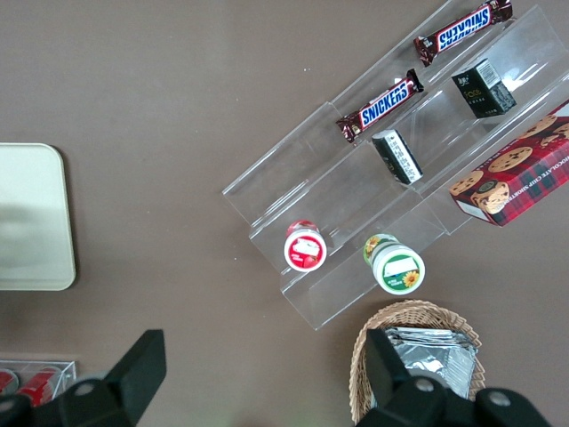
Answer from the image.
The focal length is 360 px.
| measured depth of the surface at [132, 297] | 63.3 centimetres. |
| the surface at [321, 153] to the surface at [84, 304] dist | 49.9 centimetres. |
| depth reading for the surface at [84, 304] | 63.6 centimetres. |
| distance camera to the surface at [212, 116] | 57.0 centimetres. |
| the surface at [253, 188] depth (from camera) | 59.5 centimetres. |
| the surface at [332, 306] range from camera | 56.6 centimetres. |
